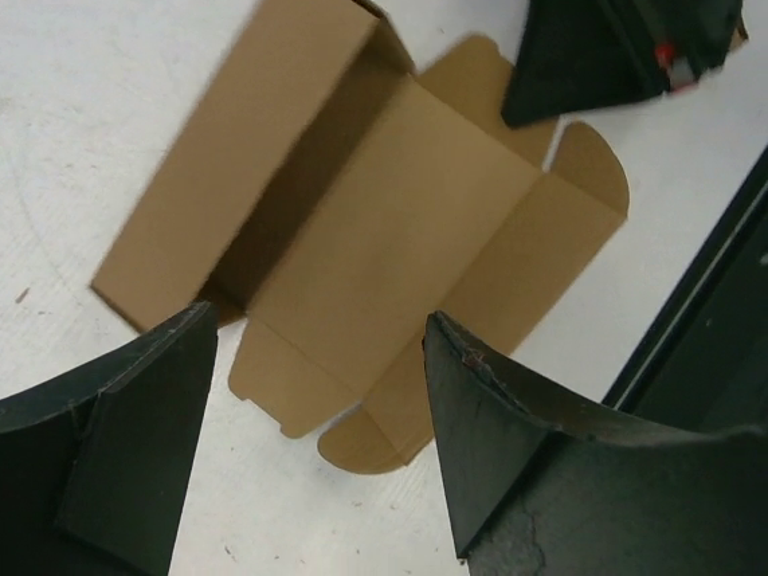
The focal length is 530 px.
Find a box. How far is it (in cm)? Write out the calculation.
Position in the image: (340, 196)
Edges: (237, 394), (490, 40)
Size in the image = √((490 − 237)² + (394 − 40)²) = 435 px
Real size ≈ 28.5 cm
Distance = focal length × real size ÷ size in the image = 530 × 28.5 ÷ 435 = 34.7 cm
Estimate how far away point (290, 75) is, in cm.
21.6
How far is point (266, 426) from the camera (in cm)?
33.3
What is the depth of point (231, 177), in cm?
22.7
